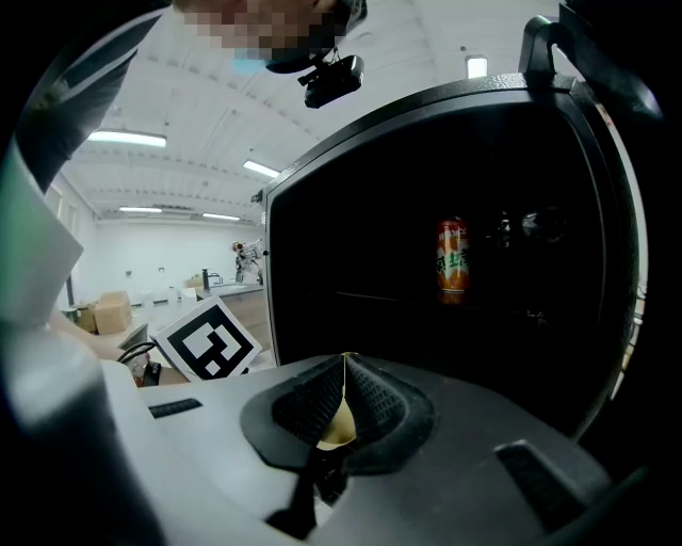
Query: Guess how far the orange can near (452, 258) is from the lens. (in centimeters)
Result: 21.1 cm
Query: Guess how far the spot at pixel (347, 133) is from the lens. (in centimeters)
Result: 12.5 cm
Query: Guess how far the spot at pixel (335, 143) is from the lens. (in centimeters)
Result: 13.4 cm
Query: Guess how far the spot at pixel (311, 292) is from the lens. (in centimeters)
Result: 27.4 cm
Query: Guess how far the spot at pixel (245, 411) is from the lens. (in centimeters)
Result: 4.9 cm
